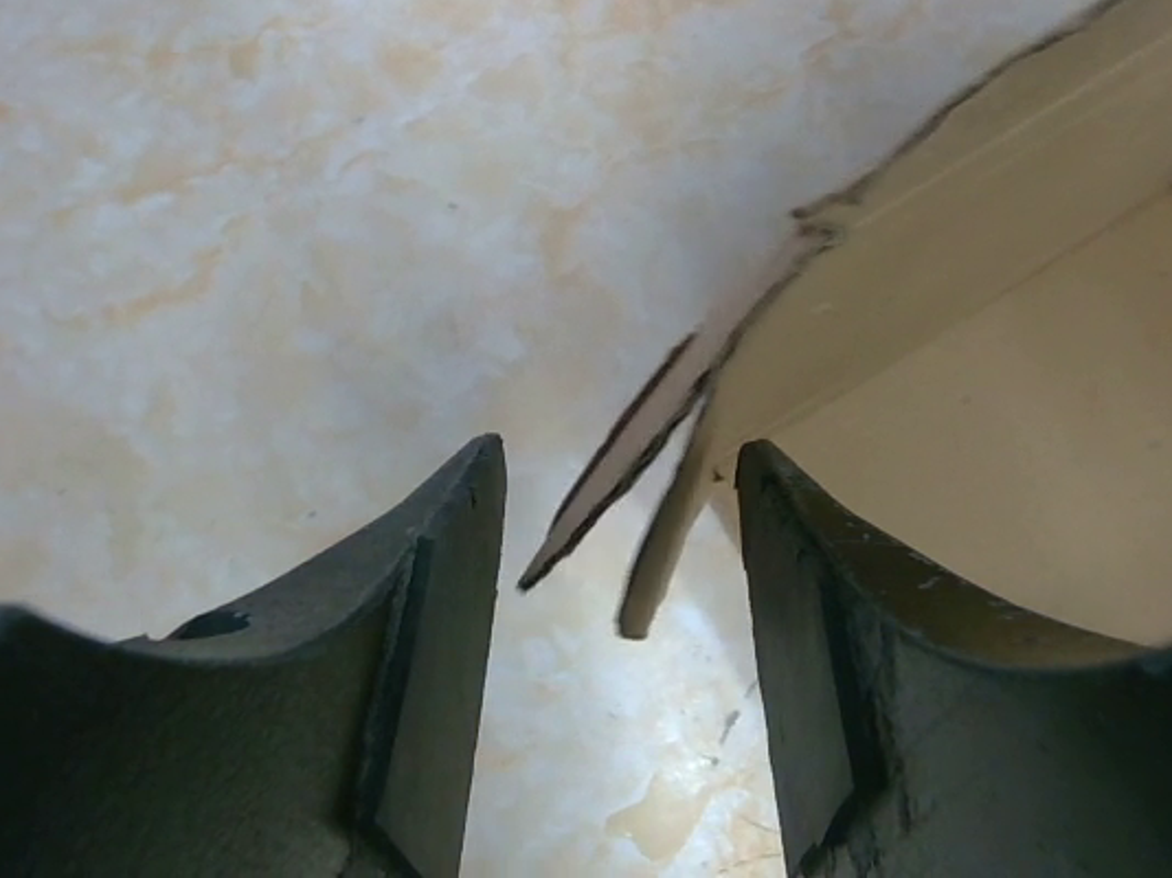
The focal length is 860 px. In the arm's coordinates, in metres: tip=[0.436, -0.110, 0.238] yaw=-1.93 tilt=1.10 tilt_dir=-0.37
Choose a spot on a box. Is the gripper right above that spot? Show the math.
Box: at (1032, 345)
Spot straight below the gripper: (636, 515)
Offset right in the picture ≈ 0.174 m
Offset up in the picture ≈ 0.072 m
Picture right, in the arm's axes = (cos(yaw), sin(yaw)) = (cos(-1.93), sin(-1.93)) = (-0.352, -0.936)
Picture up, in the arm's axes = (-sin(yaw), cos(yaw)) = (0.936, -0.352)
Move = offset right * picture right + offset up * picture up = 0.174 * (-0.352, -0.936) + 0.072 * (0.936, -0.352) = (0.006, -0.188) m
Target = tip + move = (0.436, -0.110) + (0.006, -0.188) = (0.442, -0.298) m
Length of the move = sqrt(0.006^2 + (-0.188)^2) = 0.188 m
Lined up (within 0.02 m)? 0.188 >= 0.02, so no
